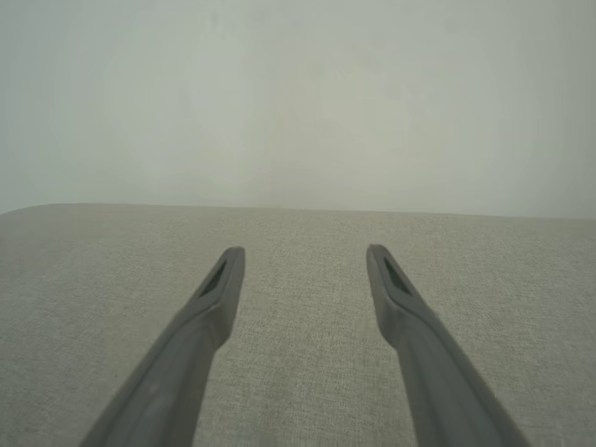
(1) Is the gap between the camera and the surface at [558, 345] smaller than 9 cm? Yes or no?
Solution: no
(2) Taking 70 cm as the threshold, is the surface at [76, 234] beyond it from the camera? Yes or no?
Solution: no
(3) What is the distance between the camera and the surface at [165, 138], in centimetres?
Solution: around 59.6 cm
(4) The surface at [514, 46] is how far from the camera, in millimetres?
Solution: around 390 mm
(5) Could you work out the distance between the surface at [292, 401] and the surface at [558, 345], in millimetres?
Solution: around 161 mm
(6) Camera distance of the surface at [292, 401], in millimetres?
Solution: around 154 mm
